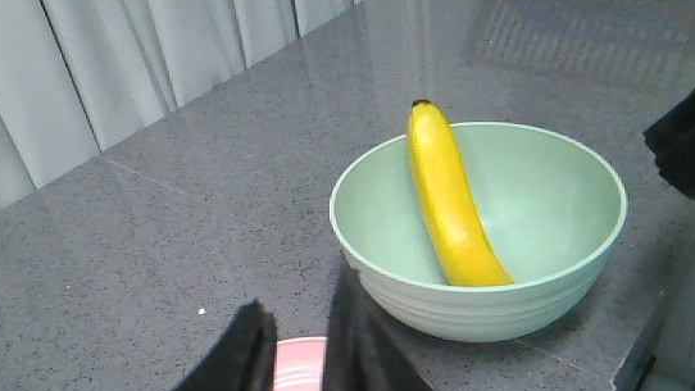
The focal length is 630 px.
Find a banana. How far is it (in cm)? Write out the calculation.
Pixel: (469, 263)
Edge pixels: (422, 208), (469, 189)
Size in pixels = √((469 - 422)² + (208 - 189)²) = 51 px
Actual size ≈ 3.9 cm
Distance from the camera = focal length · actual size / size in pixels = 630 · 3.9 / 51 = 48.2 cm
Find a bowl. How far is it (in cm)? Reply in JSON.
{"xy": [553, 203], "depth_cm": 49.1}
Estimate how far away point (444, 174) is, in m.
0.482
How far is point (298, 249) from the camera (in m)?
0.579
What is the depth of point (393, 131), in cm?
72.3
